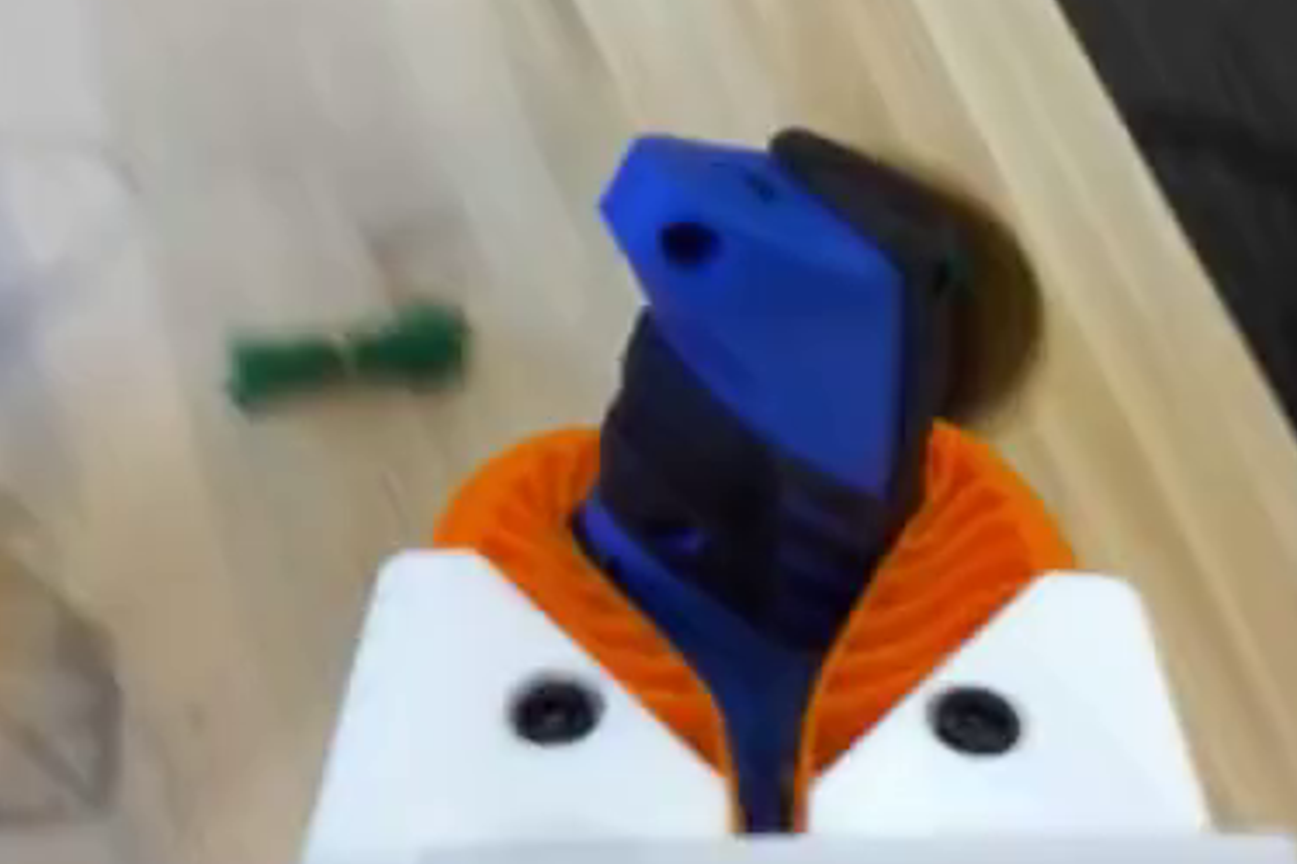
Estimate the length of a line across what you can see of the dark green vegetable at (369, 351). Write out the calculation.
True size ≈ 9.9 cm
Endpoints: (230, 371), (471, 338)
Size in the image = √((471 − 230)² + (371 − 338)²) = 243 px
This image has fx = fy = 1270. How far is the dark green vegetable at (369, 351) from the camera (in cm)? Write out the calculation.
Depth = focal length × true size / size in the image = 1270 × 9.9 / 243 = 51.7 cm
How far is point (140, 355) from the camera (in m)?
0.533
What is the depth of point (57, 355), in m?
0.525
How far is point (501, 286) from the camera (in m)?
0.581
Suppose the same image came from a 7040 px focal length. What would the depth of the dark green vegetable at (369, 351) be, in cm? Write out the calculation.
Depth = focal length × true size / size in the image = 7040 × 9.9 / 243 = 286.8 cm
